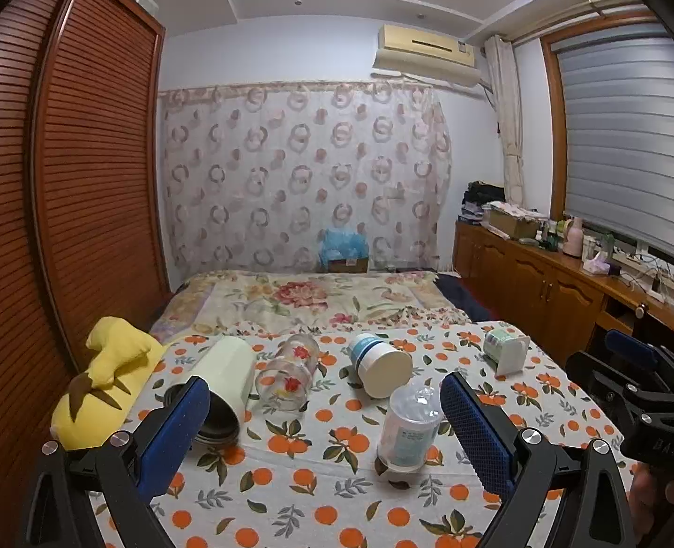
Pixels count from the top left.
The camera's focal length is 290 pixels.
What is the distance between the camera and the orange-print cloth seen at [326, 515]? It's about 0.194 metres away.
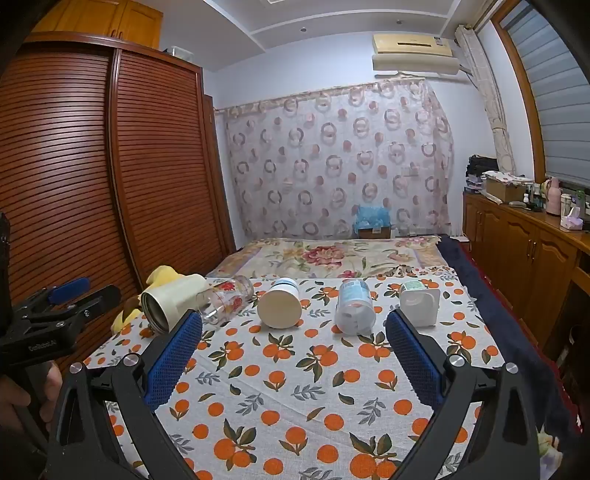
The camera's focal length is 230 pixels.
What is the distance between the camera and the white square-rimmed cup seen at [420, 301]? It's about 0.289 metres away.
